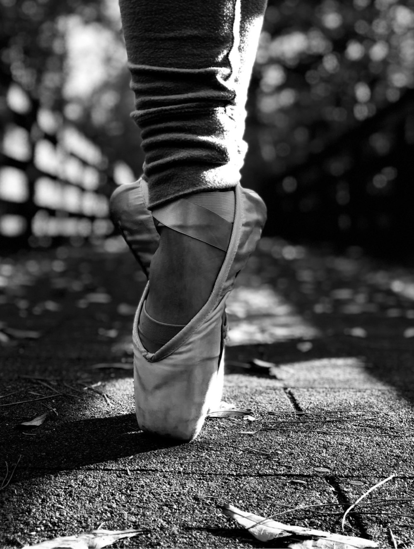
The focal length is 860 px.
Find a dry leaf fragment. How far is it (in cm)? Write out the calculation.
Position in the image: (230, 413)
Endpoints: (207, 414), (251, 411)
Span in the image = √((251 − 207)² + (414 − 411)²) = 44 px
Real span ≈ 3.7 cm
Distance = focal length × real span ÷ span in the image = 860 × 3.7 ÷ 44 = 72.3 cm
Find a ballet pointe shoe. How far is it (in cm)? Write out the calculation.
Position in the image: (203, 339)
Endpoints: (163, 435), (237, 185)
Span in the image = √((237 − 163)² + (435 − 185)²) = 261 px
Real span ≈ 20.1 cm
Distance = focal length × real span ÷ span in the image = 860 × 20.1 ÷ 261 = 66.2 cm
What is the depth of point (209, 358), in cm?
66.9
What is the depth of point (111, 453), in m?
0.63
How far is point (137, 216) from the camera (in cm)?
72.4
